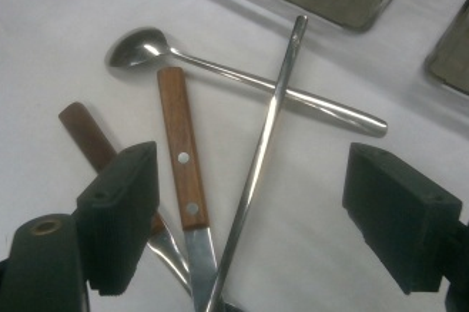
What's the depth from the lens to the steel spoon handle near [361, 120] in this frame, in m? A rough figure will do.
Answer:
~0.17m
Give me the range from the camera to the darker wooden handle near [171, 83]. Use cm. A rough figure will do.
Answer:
~18cm
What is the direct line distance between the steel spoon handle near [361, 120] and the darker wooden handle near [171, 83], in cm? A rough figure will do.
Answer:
~11cm
